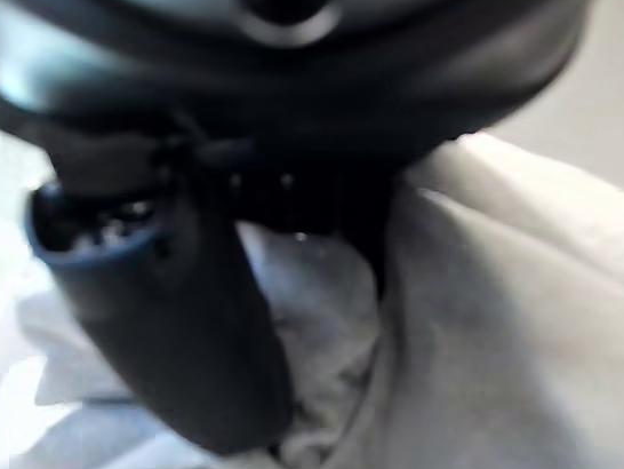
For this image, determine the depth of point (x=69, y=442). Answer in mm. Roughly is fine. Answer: 89
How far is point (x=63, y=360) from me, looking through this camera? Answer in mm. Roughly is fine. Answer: 90
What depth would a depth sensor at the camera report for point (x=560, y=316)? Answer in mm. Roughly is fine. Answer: 90
